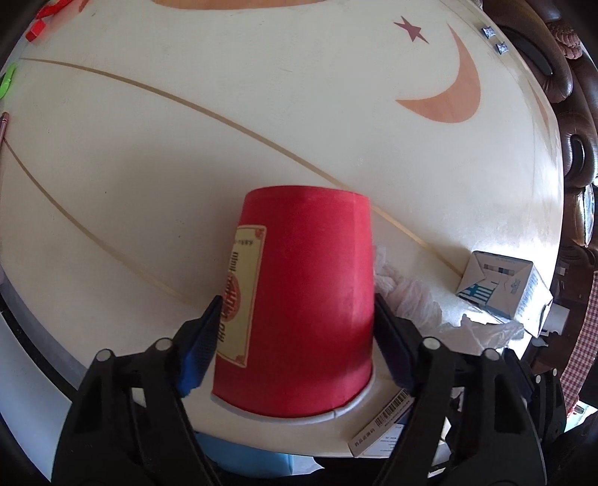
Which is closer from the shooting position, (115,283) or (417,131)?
(115,283)

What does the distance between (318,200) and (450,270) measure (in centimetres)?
13.9

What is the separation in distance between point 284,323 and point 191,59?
0.537 ft

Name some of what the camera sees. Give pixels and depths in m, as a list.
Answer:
- table (186, 149): 0.111 m
- red cup (302, 299): 0.075 m

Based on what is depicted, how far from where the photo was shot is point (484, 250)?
15.9 centimetres

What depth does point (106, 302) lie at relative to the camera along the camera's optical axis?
10.8cm

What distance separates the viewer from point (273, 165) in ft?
0.40

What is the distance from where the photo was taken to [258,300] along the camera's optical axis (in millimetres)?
76

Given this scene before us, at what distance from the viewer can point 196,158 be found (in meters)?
0.11

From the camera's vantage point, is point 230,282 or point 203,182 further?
point 203,182

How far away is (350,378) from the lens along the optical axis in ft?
0.26

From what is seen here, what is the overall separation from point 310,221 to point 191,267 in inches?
3.06

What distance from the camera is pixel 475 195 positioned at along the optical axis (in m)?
0.15

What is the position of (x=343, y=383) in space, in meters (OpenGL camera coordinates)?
(0.017, -0.055, -0.076)

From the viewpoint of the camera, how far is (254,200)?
0.279ft

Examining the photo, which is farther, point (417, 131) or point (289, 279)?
point (417, 131)

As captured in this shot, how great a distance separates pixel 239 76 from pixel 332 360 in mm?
156

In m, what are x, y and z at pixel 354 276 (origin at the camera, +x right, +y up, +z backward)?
(0.020, -0.013, -0.082)
